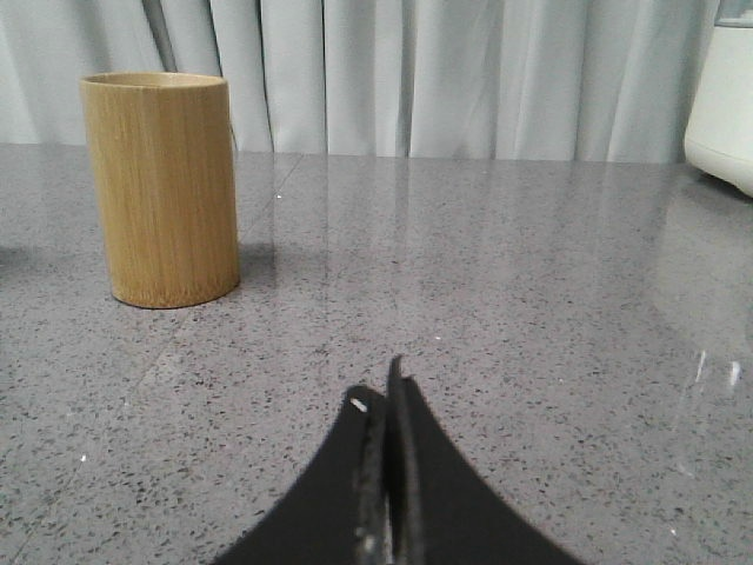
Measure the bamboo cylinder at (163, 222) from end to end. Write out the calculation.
Physical size ≈ 14.9 cm
Opposite edges: (153, 73), (169, 306)
Size in the image = √((169 - 153)² + (306 - 73)²) = 234 px
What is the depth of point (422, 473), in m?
0.080
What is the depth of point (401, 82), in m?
0.730
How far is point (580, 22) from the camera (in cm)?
68.4
